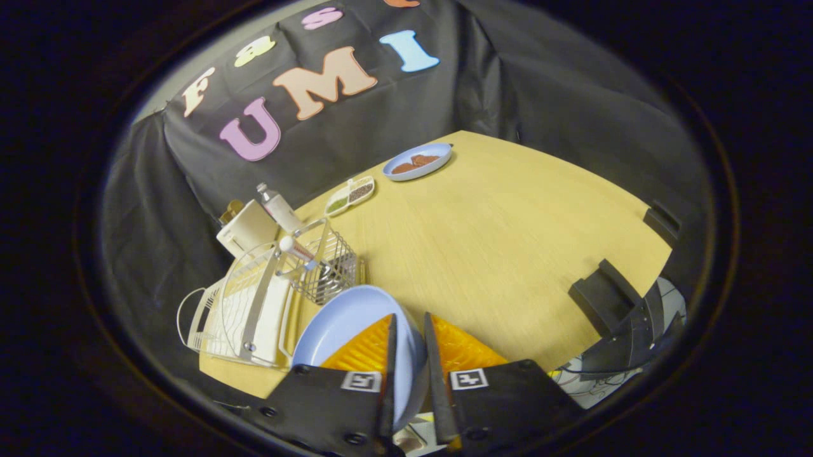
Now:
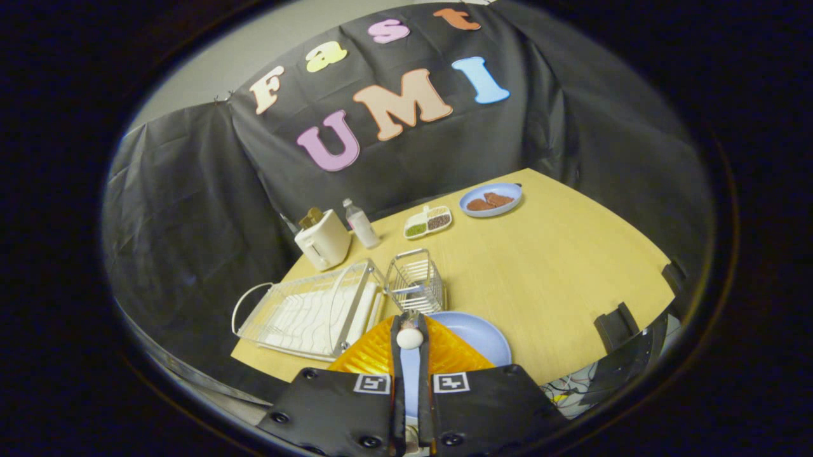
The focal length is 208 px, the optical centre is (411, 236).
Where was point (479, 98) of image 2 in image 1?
[405, 67]
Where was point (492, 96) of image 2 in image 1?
[420, 64]
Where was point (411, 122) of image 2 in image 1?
[333, 97]
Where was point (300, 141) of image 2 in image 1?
[222, 135]
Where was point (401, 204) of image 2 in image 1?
[329, 184]
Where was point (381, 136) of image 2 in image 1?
[301, 115]
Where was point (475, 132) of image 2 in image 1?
[400, 100]
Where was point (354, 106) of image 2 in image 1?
[273, 91]
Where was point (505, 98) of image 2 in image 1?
[434, 65]
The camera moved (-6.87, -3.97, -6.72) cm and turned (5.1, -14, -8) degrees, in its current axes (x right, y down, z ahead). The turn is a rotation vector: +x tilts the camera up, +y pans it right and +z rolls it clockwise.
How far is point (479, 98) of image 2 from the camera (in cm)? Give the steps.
In image 1: (405, 67)
Lens distortion: too large to triangulate
Estimated depth ≈ 65.9 cm
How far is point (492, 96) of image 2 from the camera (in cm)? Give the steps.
In image 1: (420, 64)
Lens distortion: too large to triangulate
Estimated depth ≈ 64.2 cm
